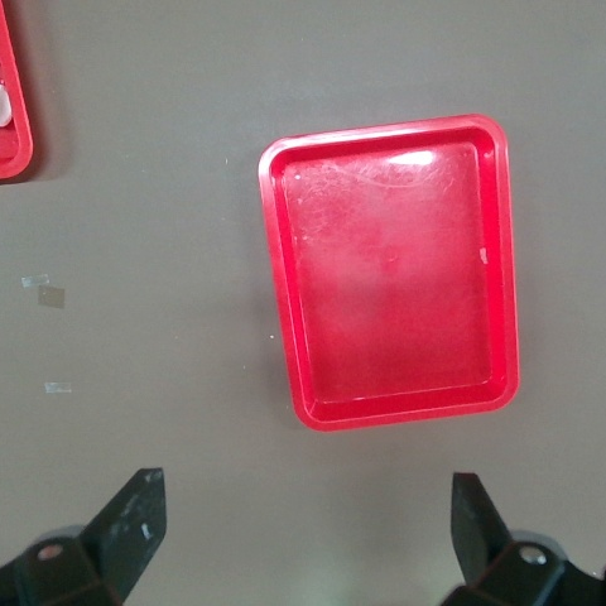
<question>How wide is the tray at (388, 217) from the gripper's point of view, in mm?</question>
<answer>260 mm</answer>
